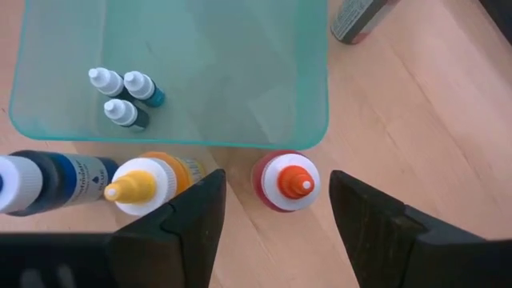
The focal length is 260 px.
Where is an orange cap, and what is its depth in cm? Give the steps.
Location: (286, 183)
Opposite edges: (285, 167), (304, 196)
Span in the image = √((304 − 285)² + (196 − 167)²) = 35 px
Real span ≈ 1.6 cm
Distance from the camera = focal length × real span ÷ span in the image = 260 × 1.6 ÷ 35 = 11.9 cm
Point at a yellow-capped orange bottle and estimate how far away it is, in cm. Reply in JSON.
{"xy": [148, 183], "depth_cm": 11.4}
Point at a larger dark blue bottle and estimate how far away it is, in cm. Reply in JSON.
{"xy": [48, 183], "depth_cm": 13.5}
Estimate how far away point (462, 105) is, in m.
0.234
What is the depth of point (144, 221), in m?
0.064
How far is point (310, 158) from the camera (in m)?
0.223
